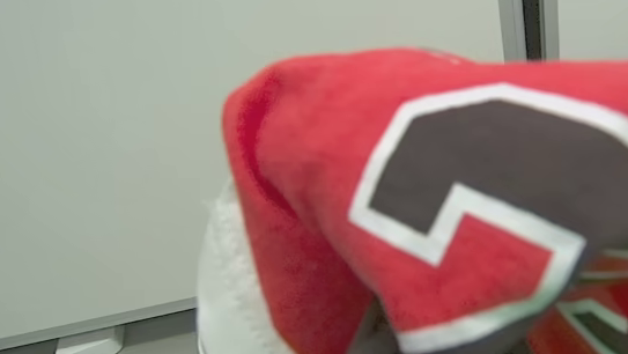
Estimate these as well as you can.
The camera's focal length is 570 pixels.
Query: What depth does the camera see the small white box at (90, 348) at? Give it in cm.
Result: 95.1 cm
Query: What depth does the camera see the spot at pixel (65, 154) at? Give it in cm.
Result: 80.3 cm
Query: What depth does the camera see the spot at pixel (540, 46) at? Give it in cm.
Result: 69.8 cm
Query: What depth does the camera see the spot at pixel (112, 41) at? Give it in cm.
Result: 73.3 cm
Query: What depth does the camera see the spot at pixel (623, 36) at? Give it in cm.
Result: 67.7 cm
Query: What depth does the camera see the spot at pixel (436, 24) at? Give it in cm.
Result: 69.5 cm
